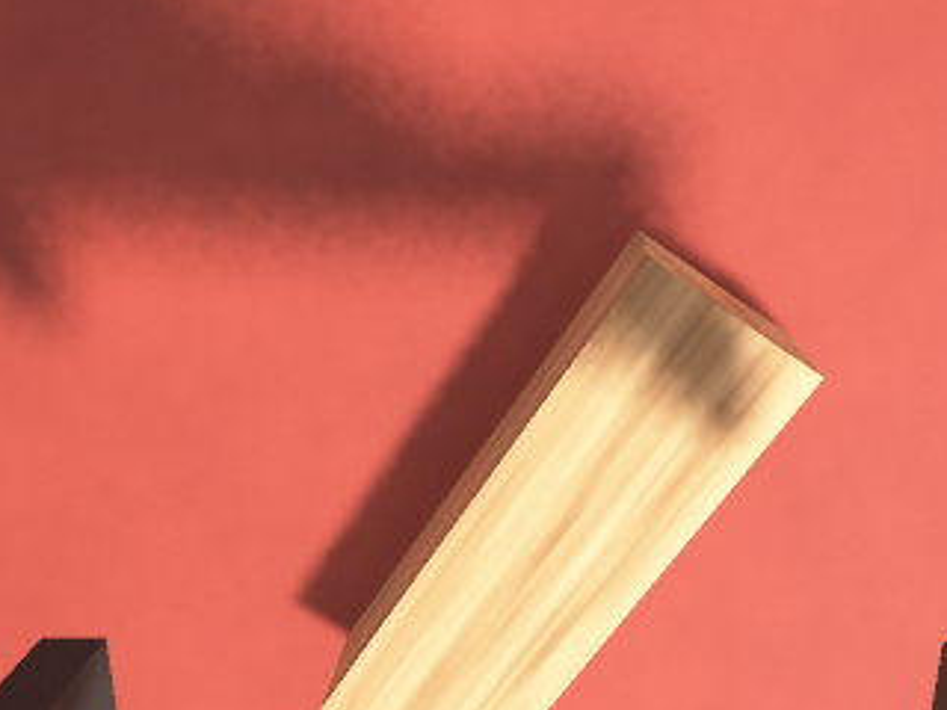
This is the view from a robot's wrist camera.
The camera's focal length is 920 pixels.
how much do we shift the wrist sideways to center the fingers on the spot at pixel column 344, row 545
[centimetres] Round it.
Left 4 centimetres
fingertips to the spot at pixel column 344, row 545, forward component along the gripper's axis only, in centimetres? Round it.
8 centimetres
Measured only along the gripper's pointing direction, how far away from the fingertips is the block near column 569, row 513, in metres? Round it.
0.06 metres
